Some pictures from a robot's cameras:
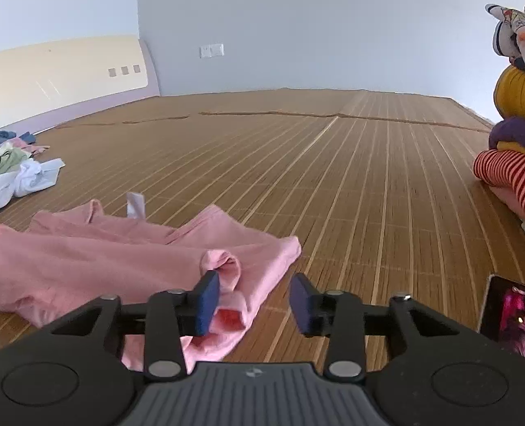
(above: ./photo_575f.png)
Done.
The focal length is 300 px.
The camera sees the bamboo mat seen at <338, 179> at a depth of 15.9 in.
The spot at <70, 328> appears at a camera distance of 2.7 in.
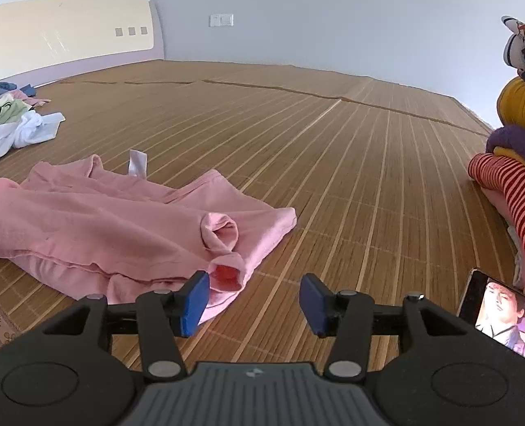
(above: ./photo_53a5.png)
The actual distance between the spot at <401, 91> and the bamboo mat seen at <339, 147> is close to 35.6 in.
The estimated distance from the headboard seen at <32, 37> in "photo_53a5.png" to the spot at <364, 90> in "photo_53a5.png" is 67.0 in.
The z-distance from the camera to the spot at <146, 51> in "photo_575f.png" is 78.6 in.
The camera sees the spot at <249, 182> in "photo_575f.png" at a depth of 16.4 in.
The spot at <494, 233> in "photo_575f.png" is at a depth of 10.1 in.
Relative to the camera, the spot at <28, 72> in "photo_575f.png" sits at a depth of 47.2 in.
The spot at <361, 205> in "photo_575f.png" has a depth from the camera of 13.3 in.
